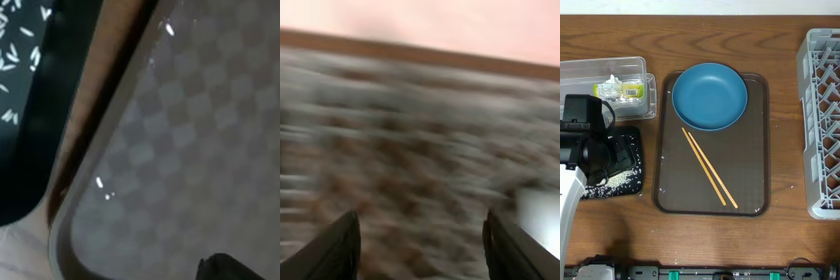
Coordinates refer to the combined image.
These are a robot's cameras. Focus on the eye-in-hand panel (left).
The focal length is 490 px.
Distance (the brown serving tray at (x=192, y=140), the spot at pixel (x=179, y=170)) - 18 millimeters.
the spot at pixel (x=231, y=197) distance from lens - 292 millimeters.
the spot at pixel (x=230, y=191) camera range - 290 millimeters.
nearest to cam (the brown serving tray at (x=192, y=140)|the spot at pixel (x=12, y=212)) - The spot at pixel (x=12, y=212).
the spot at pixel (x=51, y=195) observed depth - 253 millimeters.
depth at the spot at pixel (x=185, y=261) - 297 millimeters.
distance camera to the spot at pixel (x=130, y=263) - 283 millimeters.
